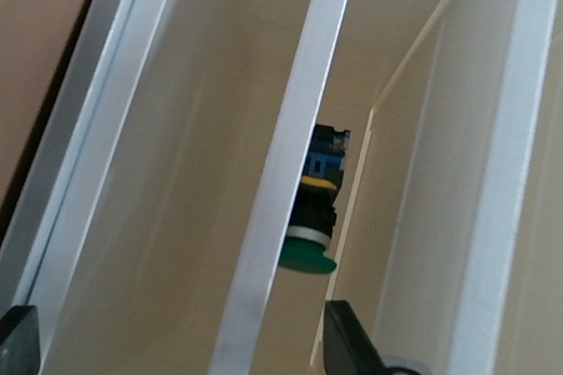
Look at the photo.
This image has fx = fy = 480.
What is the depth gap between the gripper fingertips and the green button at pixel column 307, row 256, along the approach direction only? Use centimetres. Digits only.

7.1

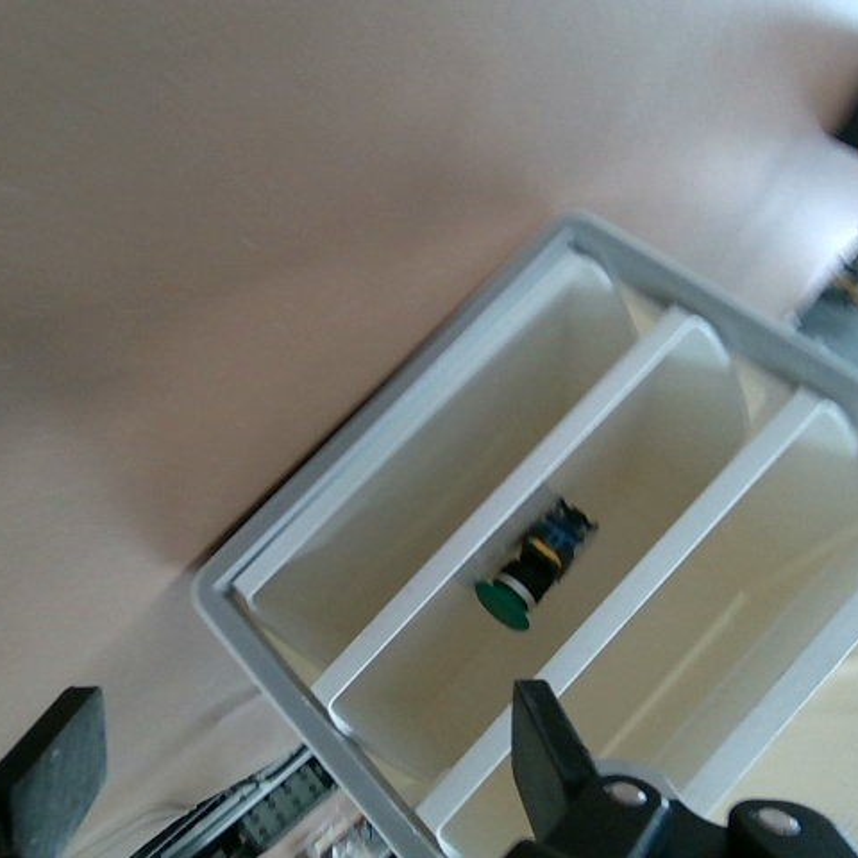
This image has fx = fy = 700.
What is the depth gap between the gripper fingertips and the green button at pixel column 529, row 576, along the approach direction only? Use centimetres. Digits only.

22.7

